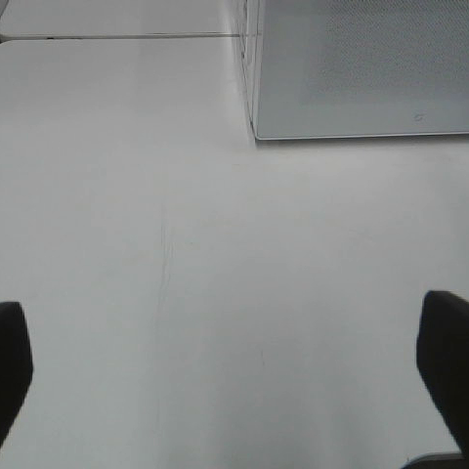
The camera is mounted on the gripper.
**What's the approach distance from the fingertips to the microwave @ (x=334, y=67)?
A. 0.233 meters
B. 0.404 meters**
B

**what correction lines the end effector up with the microwave? horizontal and vertical
A. 0.111 meters to the right, then 0.036 meters up
B. 0.111 meters to the left, then 0.036 meters up
C. 0.111 meters to the right, then 0.036 meters down
D. 0.111 meters to the left, then 0.036 meters down**
A

